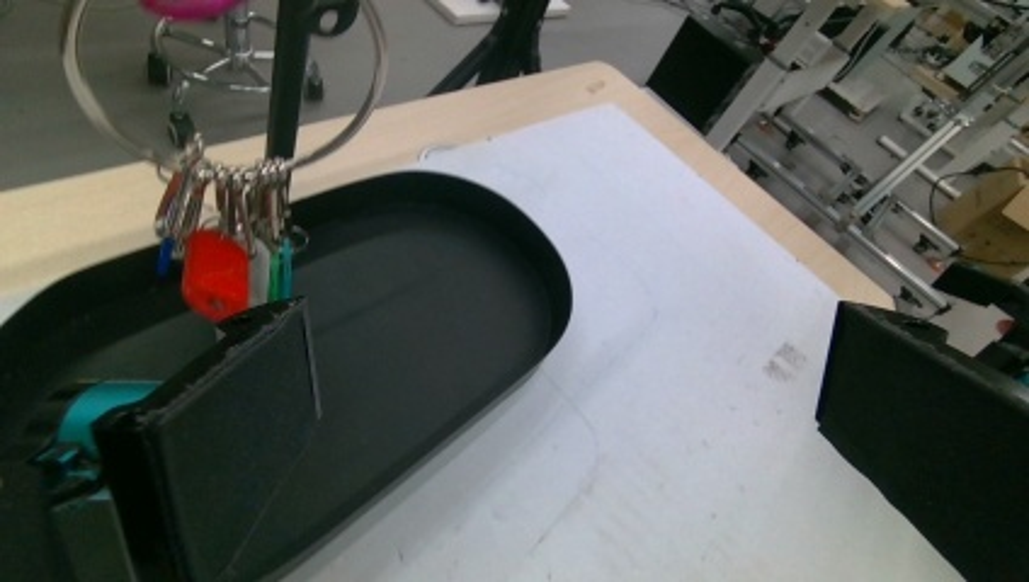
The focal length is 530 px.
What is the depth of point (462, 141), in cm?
45.3
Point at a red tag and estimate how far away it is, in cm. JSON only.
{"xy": [217, 272], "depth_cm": 18.4}
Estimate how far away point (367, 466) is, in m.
0.248
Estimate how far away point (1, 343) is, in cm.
20.2
